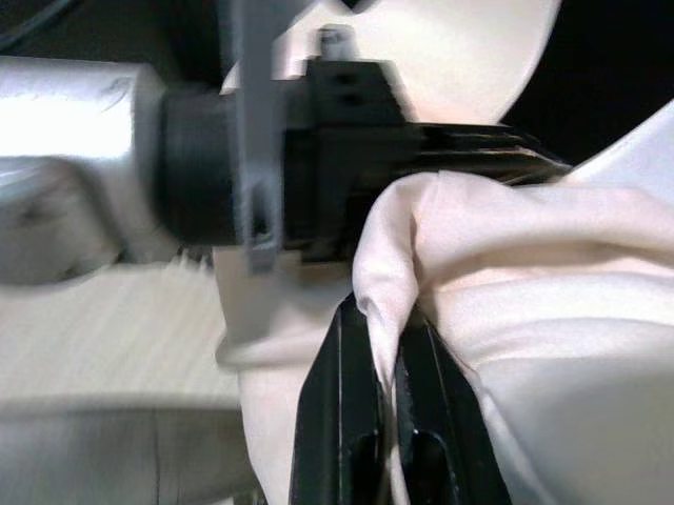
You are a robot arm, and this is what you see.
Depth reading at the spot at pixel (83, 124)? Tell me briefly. Approximately 10.2 centimetres.
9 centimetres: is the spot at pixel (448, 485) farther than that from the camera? No
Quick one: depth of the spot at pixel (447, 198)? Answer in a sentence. I'd say 9.9 centimetres.
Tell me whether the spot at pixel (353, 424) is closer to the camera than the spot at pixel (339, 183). Yes
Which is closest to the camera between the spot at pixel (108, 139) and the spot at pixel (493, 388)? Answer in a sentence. The spot at pixel (493, 388) is nearer the lens.
